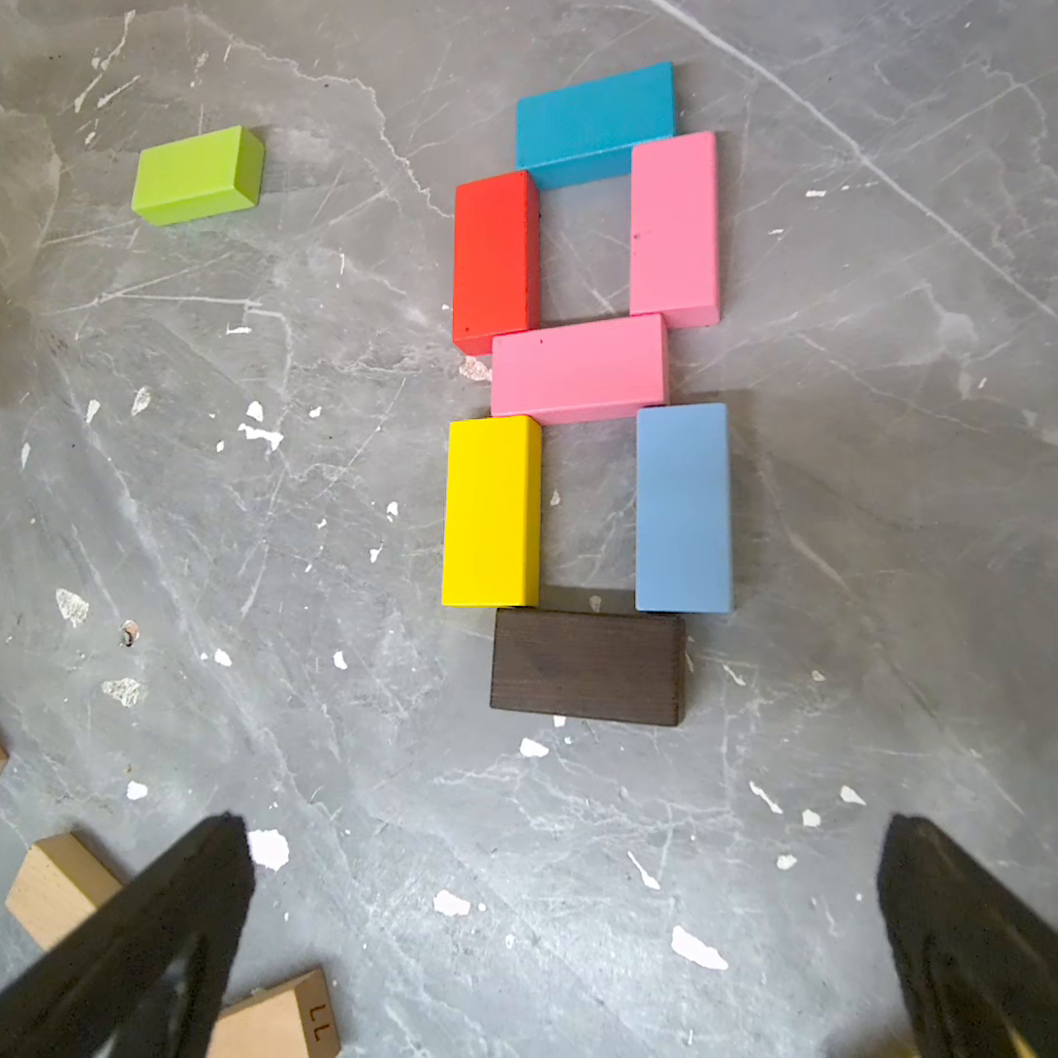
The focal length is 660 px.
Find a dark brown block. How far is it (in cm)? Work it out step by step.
Location: (587, 667)
Edge pixels: (493, 661), (681, 671)
Size in the image = sqrt((681 - 493)^2 + (671 - 661)^2) = 188 px
Real size ≈ 5.8 cm
Distance = focal length * real size / size in the image = 660 * 5.8 / 188 = 20.4 cm
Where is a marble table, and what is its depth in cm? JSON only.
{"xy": [1010, 297], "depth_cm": 19.8}
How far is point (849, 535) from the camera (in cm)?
19.9
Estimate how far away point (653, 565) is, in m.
0.200
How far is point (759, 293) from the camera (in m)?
0.221
